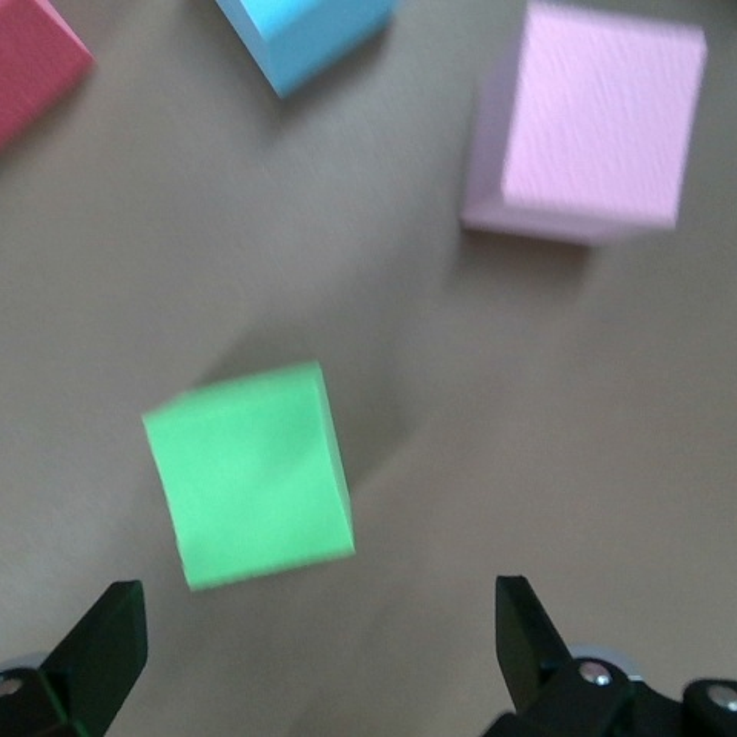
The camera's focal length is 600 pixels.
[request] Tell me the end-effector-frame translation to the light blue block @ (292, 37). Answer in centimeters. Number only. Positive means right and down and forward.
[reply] -1.1, -16.8, 5.7
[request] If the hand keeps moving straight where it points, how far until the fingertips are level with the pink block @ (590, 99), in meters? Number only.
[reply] 0.046
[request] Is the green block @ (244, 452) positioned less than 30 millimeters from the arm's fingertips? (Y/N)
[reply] N
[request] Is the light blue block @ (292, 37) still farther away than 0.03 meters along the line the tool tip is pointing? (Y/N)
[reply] Y
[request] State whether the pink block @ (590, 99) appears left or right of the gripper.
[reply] right
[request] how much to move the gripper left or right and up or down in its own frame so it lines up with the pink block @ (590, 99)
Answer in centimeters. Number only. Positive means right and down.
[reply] 8.7, -14.4
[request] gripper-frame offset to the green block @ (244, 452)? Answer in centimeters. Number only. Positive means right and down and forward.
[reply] -2.8, -2.7, 4.3
